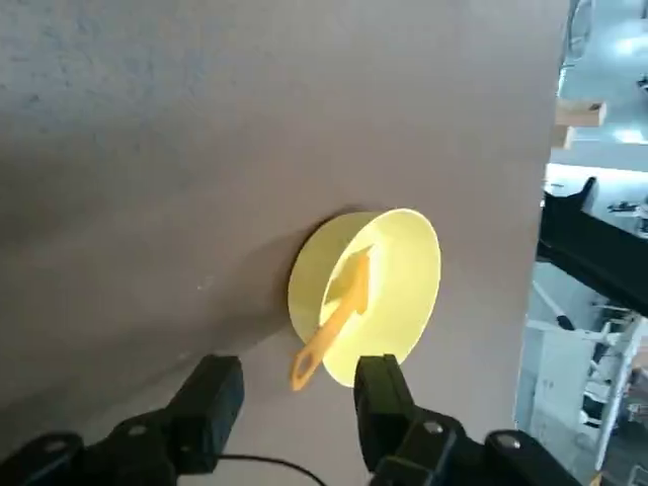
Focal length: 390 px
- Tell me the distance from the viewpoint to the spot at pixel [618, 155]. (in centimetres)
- 194.8 cm
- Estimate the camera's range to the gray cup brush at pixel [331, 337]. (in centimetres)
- 21.3 cm
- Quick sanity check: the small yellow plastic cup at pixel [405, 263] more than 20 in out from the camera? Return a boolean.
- false
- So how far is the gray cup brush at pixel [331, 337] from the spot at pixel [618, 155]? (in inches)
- 91.5 in
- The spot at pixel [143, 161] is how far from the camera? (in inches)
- 6.8 in
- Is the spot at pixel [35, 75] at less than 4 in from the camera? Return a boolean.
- false
